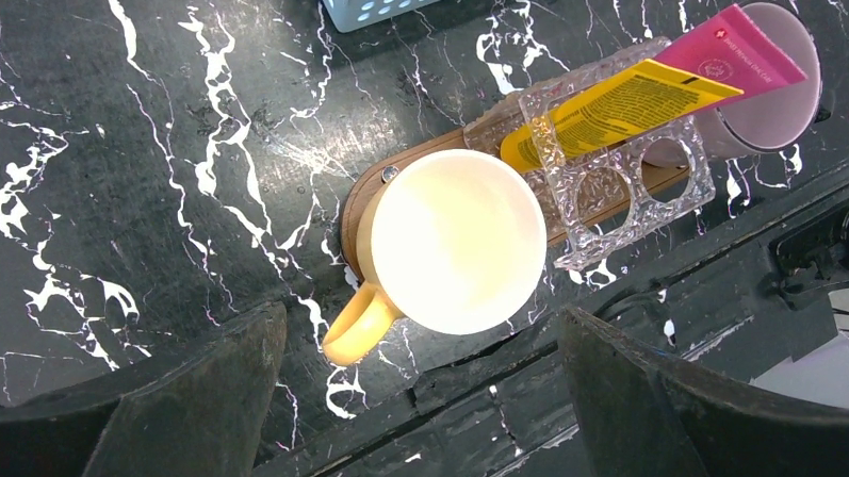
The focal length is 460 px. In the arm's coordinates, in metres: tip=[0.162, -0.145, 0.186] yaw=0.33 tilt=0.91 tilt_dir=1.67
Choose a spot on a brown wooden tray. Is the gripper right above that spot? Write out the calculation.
Brown wooden tray: pixel (659, 178)
Going straight down, the gripper lands at: (391, 302)
Gap right in the picture ≈ 0.177 m
Gap up in the picture ≈ 0.068 m
Picture right, in the arm's axes = (cos(yaw), sin(yaw)) = (cos(0.33), sin(0.33)) = (0.946, 0.324)
Picture up, in the arm's axes = (-sin(yaw), cos(yaw)) = (-0.324, 0.946)
Move = gap right × picture right + gap up × picture up = 0.177 × (0.946, 0.324) + 0.068 × (-0.324, 0.946) = (0.145, 0.122) m
Target = tip + move = (0.162, -0.145) + (0.145, 0.122) = (0.307, -0.023) m
Distance to move = √(0.145² + 0.122²) = 0.189 m
Lined up (within 0.02 m)? 0.189 ≥ 0.02, so no
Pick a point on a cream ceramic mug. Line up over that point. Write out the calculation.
Cream ceramic mug: pixel (453, 224)
Going straight down, the gripper lands at: (391, 302)
Gap right in the picture ≈ 0.030 m
Gap up in the picture ≈ 0.034 m
Picture right, in the arm's axes = (cos(yaw), sin(yaw)) = (cos(0.33), sin(0.33)) = (0.946, 0.324)
Picture up, in the arm's axes = (-sin(yaw), cos(yaw)) = (-0.324, 0.946)
Move = gap right × picture right + gap up × picture up = 0.030 × (0.946, 0.324) + 0.034 × (-0.324, 0.946) = (0.017, 0.042) m
Target = tip + move = (0.162, -0.145) + (0.017, 0.042) = (0.179, -0.103) m
Distance to move = √(0.017² + 0.042²) = 0.045 m
Lined up to begin with (within 0.02 m)? 0.045 ≥ 0.02, so no
